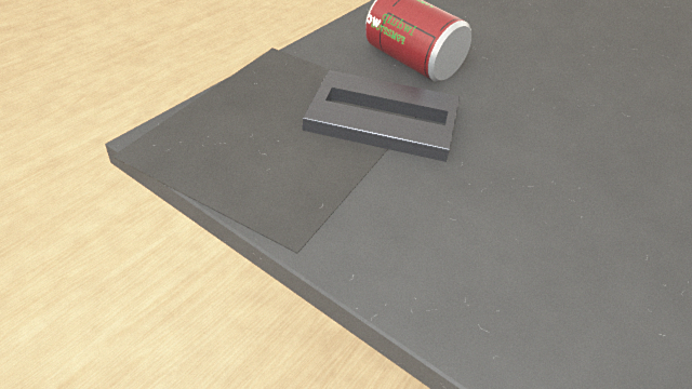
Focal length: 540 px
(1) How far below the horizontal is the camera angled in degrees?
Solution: 44
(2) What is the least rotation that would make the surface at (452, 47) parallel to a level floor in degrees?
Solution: 90
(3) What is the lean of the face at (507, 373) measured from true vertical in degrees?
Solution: 90
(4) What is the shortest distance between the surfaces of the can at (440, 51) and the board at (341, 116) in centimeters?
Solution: 2.7
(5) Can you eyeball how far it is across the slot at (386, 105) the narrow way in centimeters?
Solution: 2.7
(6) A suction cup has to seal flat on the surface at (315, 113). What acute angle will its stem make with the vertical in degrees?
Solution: 1
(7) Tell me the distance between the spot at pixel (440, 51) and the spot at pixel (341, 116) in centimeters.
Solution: 14.3
